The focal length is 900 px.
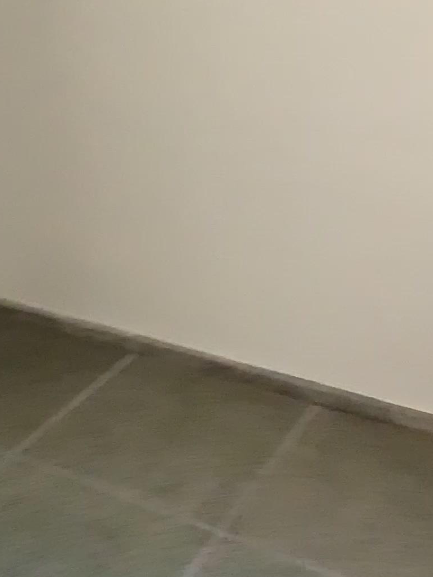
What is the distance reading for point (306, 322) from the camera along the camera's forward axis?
2.80 m

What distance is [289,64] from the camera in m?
2.51

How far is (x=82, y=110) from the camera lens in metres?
2.87

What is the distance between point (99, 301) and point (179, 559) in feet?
3.72

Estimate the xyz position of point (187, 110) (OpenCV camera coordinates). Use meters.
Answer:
(-0.09, -0.54, 2.70)

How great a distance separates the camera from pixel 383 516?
2.39m

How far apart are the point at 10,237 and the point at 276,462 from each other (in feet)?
4.26

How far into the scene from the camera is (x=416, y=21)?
90.7 inches

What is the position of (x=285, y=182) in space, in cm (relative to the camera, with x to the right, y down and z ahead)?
(20, -31, 265)

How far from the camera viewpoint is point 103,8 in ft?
8.83

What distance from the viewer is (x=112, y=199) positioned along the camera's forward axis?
2.95 m

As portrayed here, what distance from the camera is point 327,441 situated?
270 cm

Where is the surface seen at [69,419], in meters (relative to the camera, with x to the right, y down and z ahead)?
(-0.45, 0.40, 2.78)

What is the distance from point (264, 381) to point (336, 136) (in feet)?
2.82

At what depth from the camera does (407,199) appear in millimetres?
2503
